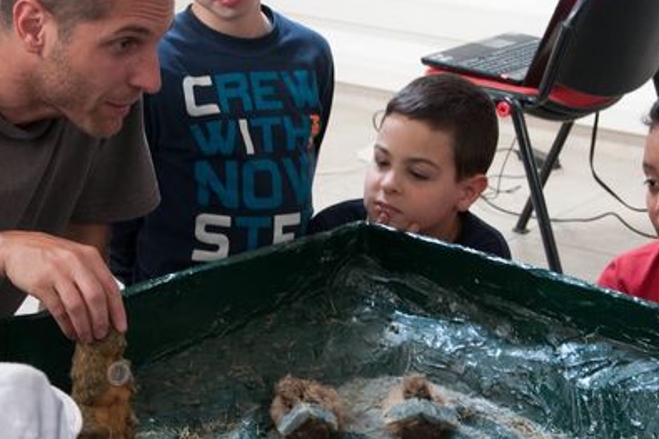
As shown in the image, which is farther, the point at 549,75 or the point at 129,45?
the point at 549,75

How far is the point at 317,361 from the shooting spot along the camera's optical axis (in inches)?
77.0

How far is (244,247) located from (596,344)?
0.65 metres

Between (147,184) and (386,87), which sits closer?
(147,184)

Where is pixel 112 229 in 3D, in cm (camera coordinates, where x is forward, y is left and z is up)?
(225, 39, -2)

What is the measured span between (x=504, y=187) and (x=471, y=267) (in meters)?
2.72

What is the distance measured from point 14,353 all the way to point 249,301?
0.42 meters

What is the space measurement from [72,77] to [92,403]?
44 cm

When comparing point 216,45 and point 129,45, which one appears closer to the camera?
point 129,45

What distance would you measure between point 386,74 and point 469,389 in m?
3.88

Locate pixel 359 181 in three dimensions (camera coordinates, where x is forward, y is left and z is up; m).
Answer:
(4.68, -0.11, 0.14)

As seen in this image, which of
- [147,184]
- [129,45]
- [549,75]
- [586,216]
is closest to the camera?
[129,45]

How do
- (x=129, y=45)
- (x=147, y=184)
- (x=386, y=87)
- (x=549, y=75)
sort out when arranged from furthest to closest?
(x=386, y=87)
(x=549, y=75)
(x=147, y=184)
(x=129, y=45)

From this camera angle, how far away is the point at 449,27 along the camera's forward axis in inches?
216

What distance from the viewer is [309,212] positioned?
2307 mm

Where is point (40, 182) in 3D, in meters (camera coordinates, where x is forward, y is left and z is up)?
(1.85, 0.43, 0.05)

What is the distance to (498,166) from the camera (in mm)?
4982

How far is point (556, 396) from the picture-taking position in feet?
6.19

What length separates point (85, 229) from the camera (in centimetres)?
203

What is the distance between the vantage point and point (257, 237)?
2223 millimetres

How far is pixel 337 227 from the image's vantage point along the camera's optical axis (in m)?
2.12

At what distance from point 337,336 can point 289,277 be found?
0.13 metres

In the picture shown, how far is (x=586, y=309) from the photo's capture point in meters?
1.92
